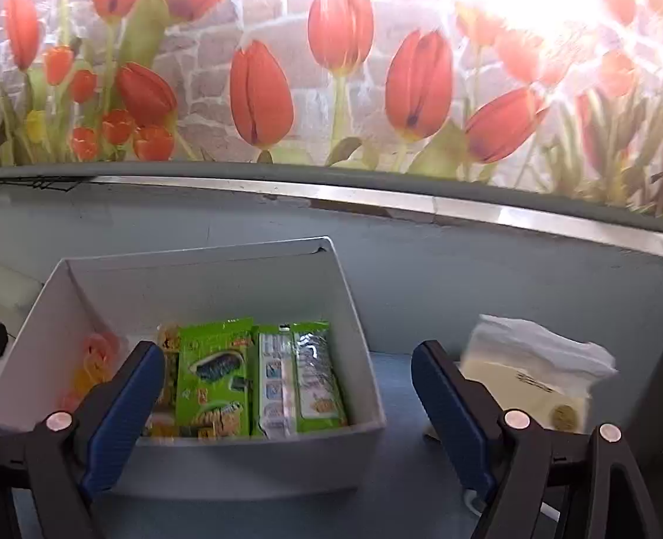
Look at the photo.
[INFO] the spot at pixel (463, 57) or the spot at pixel (489, 276) farther away: The spot at pixel (489, 276).
[INFO] straight-line distance the spot at pixel (463, 57) to the spot at pixel (53, 343): 18in.
[INFO] camera-to-spot at pixel (230, 411) distance: 11in.
[INFO] lens-to-spot at pixel (413, 401) distance: 14in.
[INFO] the spot at pixel (156, 429) range from camera: 11in.
[INFO] deeper of the spot at pixel (53, 343) and the spot at pixel (69, 300): The spot at pixel (69, 300).
